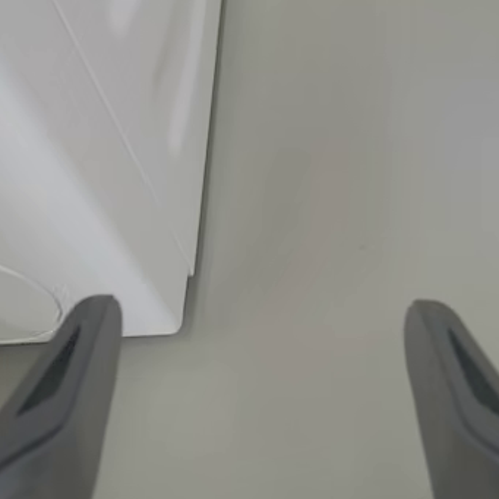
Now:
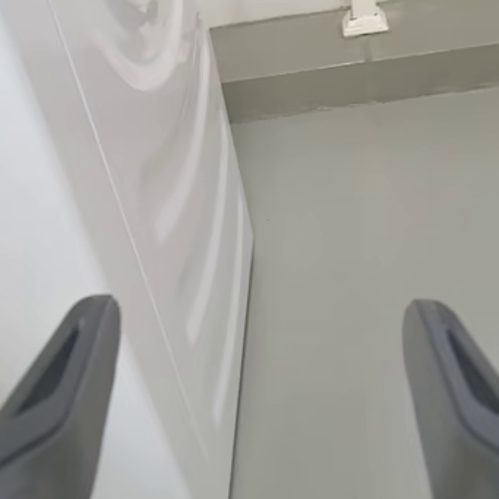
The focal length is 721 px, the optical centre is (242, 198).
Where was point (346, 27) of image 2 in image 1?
out of view
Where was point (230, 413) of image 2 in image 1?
[196, 142]
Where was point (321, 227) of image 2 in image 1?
out of view
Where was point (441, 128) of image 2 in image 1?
out of view
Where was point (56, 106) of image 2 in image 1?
out of view
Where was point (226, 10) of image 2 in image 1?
out of view
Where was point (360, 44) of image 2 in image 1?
out of view
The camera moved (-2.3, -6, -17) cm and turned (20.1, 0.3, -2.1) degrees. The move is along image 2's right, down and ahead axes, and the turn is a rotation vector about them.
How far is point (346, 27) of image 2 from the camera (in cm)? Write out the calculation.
Same point in image 1: out of view, so can't triangulate
Depth ≈ 112.1 cm
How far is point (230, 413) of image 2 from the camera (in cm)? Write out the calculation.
Same point in image 1: (196, 142)
Lens distortion: small
Without the rotation = (196, 142) rotated by (-20.1, -0.3, 2.1) degrees = (188, 398)
Disparity in x = 188 - 230 = -42 px
Pixels from centre = 188 - 242 = -54 px
Depth = (focal length * move right - pixels from centre * move ahead) / disparity = (721 * (-2.3) - (-54) * (-17)) / (-42) = (-1658.3 - 918) / (-42) = -2576.3 / (-42) = 61.3 cm
